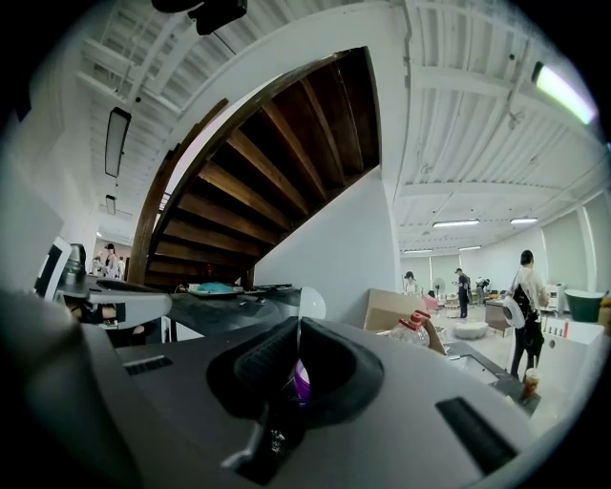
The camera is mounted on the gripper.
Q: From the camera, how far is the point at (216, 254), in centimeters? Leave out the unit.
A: 148.1
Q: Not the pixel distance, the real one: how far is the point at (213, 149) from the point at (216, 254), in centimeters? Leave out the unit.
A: 114.6
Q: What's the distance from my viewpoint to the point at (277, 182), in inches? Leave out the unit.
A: 43.2
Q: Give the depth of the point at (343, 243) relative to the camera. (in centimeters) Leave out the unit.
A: 150.7
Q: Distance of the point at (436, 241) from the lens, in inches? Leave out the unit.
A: 130.4
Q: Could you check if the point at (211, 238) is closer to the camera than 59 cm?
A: nope
